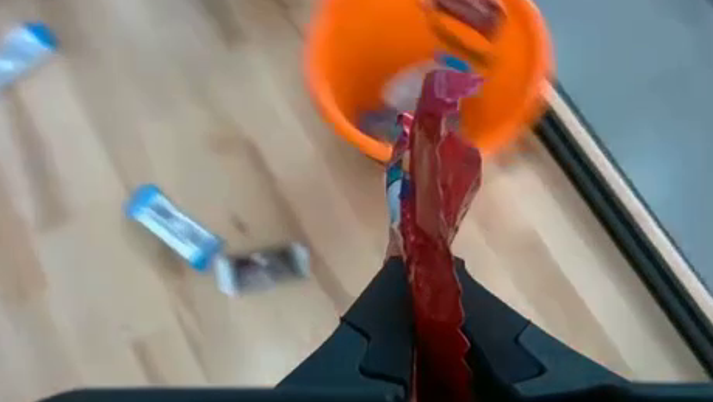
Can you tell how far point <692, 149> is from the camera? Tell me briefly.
About 131.7 centimetres from the camera.
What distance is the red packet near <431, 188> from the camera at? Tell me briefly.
Approximately 8.2 centimetres.
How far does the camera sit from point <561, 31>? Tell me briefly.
143.3 centimetres or so.
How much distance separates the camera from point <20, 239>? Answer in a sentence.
It's about 47.4 centimetres away.
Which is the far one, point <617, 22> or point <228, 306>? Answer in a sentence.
It would be point <617, 22>.
